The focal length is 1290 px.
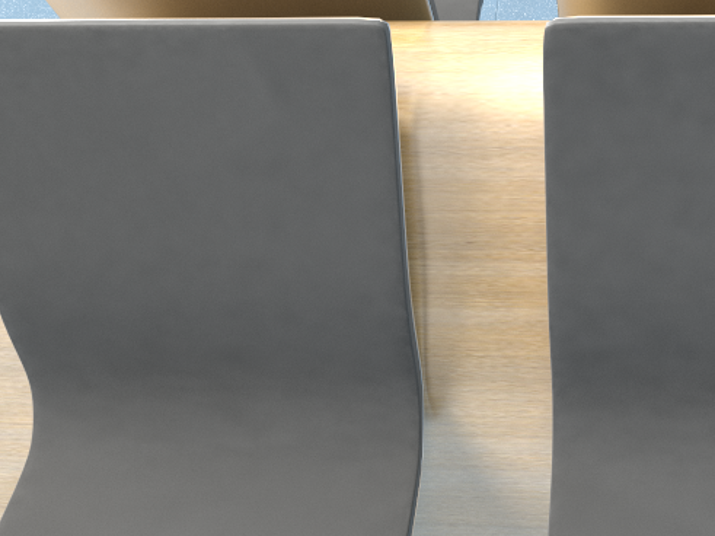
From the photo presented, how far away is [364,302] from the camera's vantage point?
1.49 m

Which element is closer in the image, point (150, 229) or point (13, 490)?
point (150, 229)

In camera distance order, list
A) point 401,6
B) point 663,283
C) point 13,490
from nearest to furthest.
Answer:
point 663,283, point 401,6, point 13,490

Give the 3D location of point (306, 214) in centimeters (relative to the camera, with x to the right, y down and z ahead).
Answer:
(-6, -6, 145)

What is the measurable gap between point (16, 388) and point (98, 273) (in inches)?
11.2

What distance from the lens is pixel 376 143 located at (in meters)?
1.39

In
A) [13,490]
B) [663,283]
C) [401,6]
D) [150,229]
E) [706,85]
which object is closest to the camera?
[706,85]

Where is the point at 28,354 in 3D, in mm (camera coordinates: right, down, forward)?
(-397, 103, 1639)

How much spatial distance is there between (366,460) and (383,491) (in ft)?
0.16

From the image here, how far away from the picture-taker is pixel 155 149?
145cm

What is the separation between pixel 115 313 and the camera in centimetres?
156

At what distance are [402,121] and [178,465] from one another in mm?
519

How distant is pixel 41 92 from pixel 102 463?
0.48m

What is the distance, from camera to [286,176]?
143 centimetres

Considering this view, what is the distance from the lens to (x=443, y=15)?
2.11 meters

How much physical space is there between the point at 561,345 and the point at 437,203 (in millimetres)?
218

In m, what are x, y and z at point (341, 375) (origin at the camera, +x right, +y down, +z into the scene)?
(-0.02, 0.13, 1.58)

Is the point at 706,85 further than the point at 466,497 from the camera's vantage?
No

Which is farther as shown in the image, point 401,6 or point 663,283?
point 401,6

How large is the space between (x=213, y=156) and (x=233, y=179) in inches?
1.3

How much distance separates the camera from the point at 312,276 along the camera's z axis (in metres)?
1.48

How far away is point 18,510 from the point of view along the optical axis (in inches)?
63.9

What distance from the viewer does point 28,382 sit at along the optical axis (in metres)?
1.72
